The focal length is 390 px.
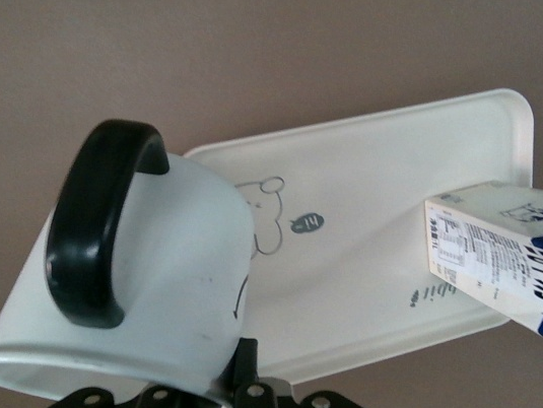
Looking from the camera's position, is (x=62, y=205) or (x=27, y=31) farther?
(x=27, y=31)

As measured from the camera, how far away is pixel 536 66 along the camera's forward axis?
339mm

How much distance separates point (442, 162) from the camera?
13.29 inches

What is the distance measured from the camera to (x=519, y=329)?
15.88 inches

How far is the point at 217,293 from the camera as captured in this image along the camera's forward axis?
0.448 feet

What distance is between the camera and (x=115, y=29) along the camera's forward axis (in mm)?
263

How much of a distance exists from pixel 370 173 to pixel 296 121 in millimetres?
75

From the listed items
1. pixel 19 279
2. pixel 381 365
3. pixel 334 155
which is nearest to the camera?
pixel 19 279

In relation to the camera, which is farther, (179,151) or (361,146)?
(361,146)

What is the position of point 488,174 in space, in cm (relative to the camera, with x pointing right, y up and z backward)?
(18.9, 2.6, -35.0)

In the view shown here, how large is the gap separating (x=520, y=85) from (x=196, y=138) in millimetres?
274

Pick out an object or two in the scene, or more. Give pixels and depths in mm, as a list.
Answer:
- tilted cup [129, 281]: 118 mm

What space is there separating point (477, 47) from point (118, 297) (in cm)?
33.4

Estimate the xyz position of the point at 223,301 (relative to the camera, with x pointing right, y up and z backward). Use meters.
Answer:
(-0.017, -0.035, -0.138)

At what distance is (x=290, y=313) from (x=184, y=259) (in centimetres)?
22.7

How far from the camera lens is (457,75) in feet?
1.067

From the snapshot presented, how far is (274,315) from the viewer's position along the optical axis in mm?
336

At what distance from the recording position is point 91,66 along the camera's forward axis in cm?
26.5
